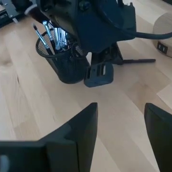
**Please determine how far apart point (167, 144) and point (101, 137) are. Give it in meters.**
0.225 m

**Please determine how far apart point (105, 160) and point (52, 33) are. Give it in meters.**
0.257 m

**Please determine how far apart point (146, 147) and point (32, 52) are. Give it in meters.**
0.399 m

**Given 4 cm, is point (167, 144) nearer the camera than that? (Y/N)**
N

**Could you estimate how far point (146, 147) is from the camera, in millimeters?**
253 mm

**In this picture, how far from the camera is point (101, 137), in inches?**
11.3 in

